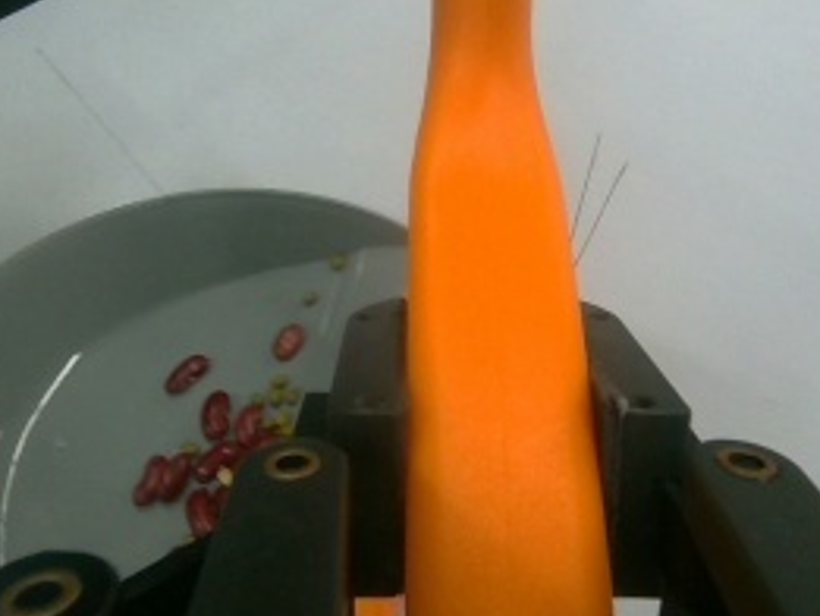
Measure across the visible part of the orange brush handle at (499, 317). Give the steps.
Real span: about 2.2 cm
Opposite edges: (410, 317), (579, 317)
Span in the image = 579 - 410 = 169 px
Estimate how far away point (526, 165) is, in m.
0.10
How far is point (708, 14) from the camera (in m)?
0.29
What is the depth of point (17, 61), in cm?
35.2
